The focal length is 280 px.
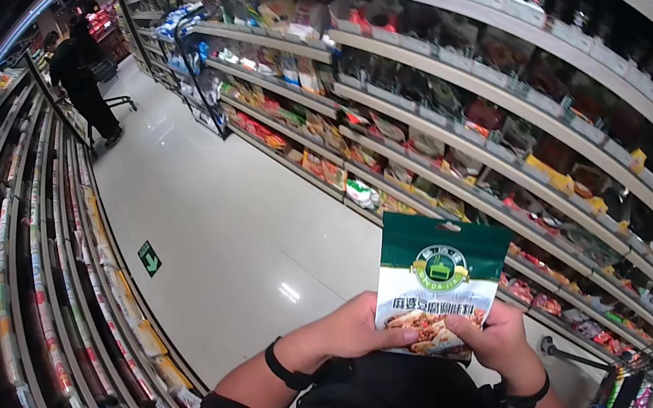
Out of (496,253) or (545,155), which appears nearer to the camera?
(496,253)

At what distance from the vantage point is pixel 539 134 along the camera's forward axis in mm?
589

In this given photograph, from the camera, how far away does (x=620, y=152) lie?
0.39 metres

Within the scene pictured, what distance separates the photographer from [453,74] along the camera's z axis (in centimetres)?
63.6

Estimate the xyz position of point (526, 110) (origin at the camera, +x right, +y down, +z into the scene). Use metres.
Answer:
(0.492, -0.244, 0.548)

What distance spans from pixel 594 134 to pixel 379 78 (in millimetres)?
714

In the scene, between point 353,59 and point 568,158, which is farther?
point 353,59

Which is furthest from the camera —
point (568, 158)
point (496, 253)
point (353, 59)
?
point (353, 59)

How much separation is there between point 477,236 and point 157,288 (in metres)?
1.96

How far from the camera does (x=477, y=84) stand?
0.60 metres

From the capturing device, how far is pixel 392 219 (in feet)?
0.89

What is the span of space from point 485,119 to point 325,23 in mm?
680

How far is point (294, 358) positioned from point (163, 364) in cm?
136.6

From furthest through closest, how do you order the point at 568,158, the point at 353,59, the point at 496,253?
the point at 353,59
the point at 568,158
the point at 496,253

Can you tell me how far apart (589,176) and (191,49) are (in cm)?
225.0

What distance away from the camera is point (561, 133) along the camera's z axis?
49.9cm

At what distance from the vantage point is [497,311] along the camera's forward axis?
240mm

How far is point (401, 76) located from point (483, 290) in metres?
0.81

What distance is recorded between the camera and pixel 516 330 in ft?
0.74

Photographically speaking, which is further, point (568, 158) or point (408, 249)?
point (568, 158)

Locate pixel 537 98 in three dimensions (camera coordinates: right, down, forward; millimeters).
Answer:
(495, -263, 499)

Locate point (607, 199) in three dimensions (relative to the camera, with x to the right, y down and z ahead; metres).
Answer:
(0.965, -0.021, 0.605)

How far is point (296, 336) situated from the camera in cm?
30.3
